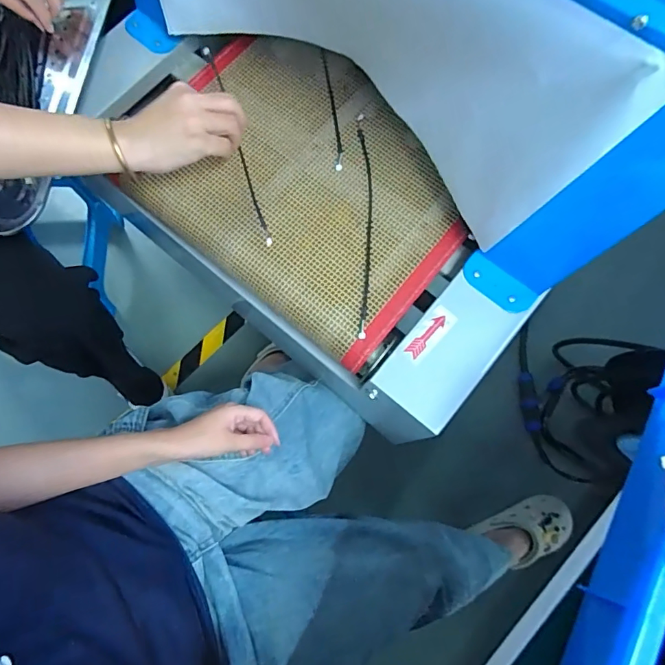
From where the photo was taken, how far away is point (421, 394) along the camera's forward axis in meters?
0.483

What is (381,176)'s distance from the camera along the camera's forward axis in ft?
1.875

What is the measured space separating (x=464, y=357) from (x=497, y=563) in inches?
20.17

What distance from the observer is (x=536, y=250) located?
47.4 cm

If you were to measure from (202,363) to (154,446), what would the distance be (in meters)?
0.613

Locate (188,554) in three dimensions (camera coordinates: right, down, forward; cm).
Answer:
(-15.3, 23.5, 47.2)

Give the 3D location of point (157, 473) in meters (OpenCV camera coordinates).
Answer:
(-0.194, 0.156, 0.491)

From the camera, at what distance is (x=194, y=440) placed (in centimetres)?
48.5

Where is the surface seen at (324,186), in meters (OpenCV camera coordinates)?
(-0.011, -0.173, 0.555)

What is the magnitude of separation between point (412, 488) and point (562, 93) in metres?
0.849

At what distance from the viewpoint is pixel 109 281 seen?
110.7cm

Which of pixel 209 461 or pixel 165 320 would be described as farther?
pixel 165 320

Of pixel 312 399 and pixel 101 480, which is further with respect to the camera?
pixel 312 399

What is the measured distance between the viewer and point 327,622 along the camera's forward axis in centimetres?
51.7

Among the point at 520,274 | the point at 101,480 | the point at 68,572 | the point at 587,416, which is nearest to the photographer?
the point at 68,572

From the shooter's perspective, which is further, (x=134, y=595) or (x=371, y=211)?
(x=371, y=211)

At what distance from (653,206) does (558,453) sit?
79.3 centimetres

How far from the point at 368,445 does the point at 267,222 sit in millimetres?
683

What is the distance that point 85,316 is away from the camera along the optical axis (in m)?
0.615

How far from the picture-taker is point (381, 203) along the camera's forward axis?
55.7 cm

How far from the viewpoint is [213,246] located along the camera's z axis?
1.775ft

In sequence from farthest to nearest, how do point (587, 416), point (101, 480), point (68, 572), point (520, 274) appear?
point (587, 416) > point (520, 274) > point (101, 480) > point (68, 572)

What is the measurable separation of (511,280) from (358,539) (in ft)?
1.223
